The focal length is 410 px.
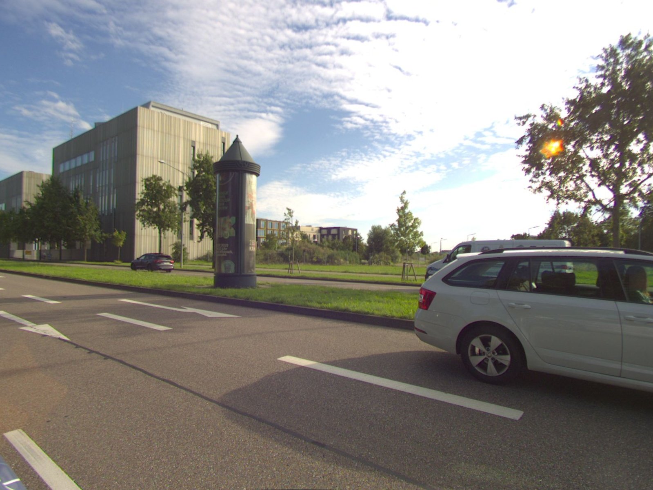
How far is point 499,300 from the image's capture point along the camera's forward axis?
178 inches

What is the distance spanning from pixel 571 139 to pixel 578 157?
233cm

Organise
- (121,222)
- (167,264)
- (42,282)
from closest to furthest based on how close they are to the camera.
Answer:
1. (42,282)
2. (167,264)
3. (121,222)

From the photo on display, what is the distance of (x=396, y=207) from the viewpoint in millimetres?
24591

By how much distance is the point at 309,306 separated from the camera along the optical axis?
9.35 m

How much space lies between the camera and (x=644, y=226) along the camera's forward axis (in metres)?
79.7

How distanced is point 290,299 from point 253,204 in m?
5.04

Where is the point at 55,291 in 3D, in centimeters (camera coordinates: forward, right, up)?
(1445, -1004, -168)

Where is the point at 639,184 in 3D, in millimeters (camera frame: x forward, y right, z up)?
(18334, 13344, 2520)

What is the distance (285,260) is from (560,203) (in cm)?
5004

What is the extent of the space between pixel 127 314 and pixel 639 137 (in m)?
21.6

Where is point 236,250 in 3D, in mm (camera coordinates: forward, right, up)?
(13739, -3115, -196)

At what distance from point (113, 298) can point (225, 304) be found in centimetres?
413

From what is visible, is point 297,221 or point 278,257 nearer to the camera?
point 297,221

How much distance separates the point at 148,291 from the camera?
13666 mm

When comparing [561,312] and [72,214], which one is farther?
[72,214]

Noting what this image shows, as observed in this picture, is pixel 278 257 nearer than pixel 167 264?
No

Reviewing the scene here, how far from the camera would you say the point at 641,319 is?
12.3ft

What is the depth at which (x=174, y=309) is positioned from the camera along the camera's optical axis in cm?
996

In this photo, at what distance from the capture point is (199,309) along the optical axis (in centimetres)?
998

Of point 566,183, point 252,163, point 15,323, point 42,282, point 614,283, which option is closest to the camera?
point 614,283

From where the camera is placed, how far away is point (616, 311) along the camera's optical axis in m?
3.89

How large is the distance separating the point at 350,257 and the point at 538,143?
52.4 m
